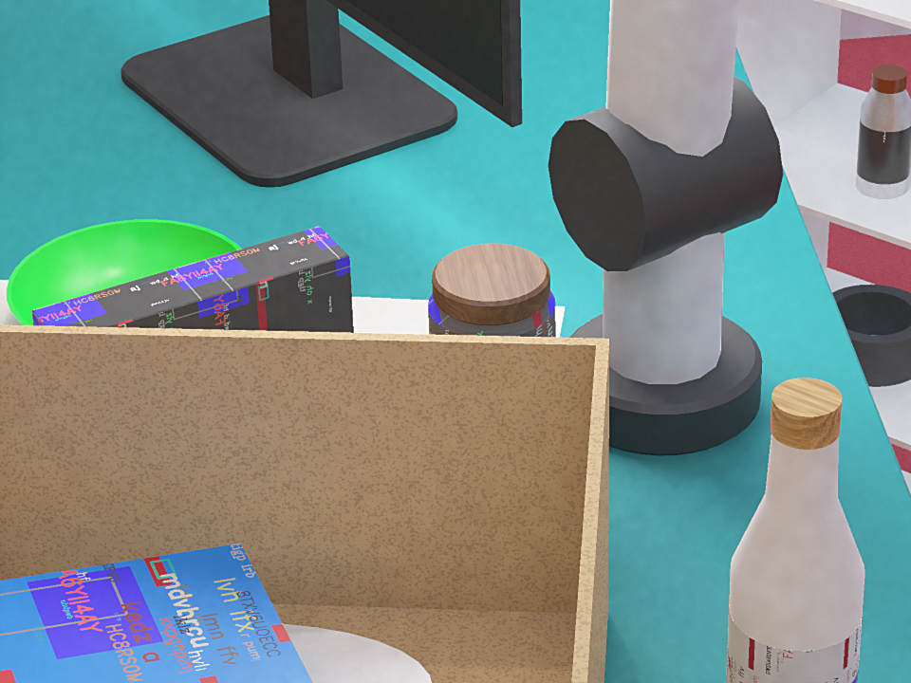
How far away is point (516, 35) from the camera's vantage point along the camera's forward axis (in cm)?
158.5

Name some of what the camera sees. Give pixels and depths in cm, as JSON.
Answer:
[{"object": "monitor", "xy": [330, 85], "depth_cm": 186.4}]

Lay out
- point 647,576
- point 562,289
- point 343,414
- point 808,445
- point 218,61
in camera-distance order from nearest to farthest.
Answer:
1. point 808,445
2. point 343,414
3. point 647,576
4. point 562,289
5. point 218,61

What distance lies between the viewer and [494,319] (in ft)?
4.533

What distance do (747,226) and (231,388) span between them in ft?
1.659

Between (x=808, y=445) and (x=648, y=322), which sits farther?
(x=648, y=322)

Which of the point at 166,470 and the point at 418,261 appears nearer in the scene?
the point at 166,470

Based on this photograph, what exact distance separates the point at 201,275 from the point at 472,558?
0.839 ft

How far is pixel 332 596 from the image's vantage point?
1.389 m

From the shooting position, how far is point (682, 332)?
148.5cm

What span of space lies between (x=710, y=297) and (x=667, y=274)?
0.036m

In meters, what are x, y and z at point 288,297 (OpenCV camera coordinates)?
(-0.095, -0.025, 1.516)

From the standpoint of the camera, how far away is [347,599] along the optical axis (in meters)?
1.389

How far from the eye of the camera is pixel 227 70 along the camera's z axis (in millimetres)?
1901

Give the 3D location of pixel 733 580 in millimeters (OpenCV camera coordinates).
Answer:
(124, 107, 1188)

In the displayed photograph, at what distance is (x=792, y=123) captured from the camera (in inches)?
96.72

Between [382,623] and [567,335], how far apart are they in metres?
0.298

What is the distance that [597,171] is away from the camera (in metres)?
1.434
